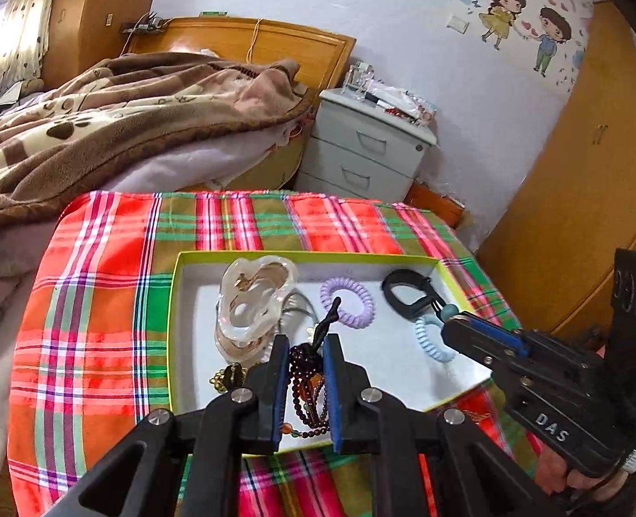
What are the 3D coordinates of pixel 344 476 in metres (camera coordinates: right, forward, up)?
(0.020, 0.137, -0.143)

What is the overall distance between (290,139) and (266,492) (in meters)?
0.885

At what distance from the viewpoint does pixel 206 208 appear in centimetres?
28.6

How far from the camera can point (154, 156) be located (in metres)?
0.382

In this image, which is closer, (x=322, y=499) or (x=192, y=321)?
(x=322, y=499)

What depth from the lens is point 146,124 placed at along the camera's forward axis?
0.382 m

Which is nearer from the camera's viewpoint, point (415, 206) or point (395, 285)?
point (395, 285)

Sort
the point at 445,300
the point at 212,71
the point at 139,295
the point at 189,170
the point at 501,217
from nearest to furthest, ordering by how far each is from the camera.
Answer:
1. the point at 139,295
2. the point at 445,300
3. the point at 189,170
4. the point at 212,71
5. the point at 501,217

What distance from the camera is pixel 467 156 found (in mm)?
1129

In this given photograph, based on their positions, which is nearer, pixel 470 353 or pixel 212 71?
pixel 470 353

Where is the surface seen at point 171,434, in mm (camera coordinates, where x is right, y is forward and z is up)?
(-41, 56, -49)

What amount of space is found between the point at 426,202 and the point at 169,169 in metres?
1.018

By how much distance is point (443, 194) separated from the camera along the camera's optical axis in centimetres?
114.2

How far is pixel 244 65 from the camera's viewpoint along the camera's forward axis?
0.829 metres

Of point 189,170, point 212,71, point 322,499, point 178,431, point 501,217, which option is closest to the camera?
point 178,431

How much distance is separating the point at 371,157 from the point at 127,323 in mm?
851

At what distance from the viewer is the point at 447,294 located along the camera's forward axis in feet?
0.938

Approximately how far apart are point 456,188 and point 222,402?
143.0cm

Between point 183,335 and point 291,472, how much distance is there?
0.121 metres

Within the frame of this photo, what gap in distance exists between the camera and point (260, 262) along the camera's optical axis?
0.211m

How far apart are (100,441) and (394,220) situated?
1.373 ft

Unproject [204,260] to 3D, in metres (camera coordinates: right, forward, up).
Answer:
(-0.090, 0.204, -0.001)

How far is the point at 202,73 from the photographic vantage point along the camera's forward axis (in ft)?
2.574
